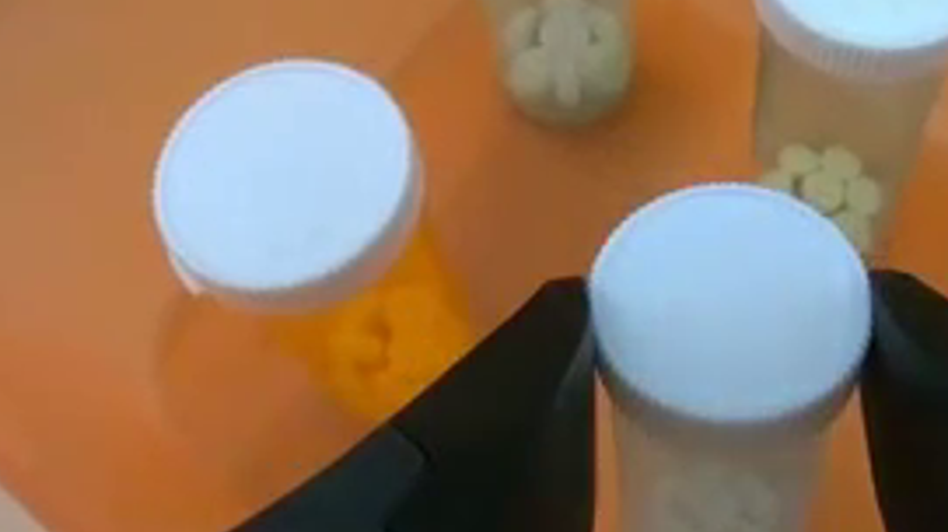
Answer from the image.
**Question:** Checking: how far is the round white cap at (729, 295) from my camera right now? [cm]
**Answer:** 10.4 centimetres

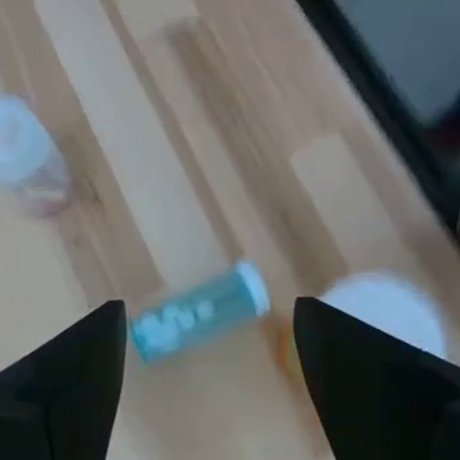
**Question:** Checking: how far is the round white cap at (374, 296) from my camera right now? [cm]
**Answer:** 14.6 centimetres

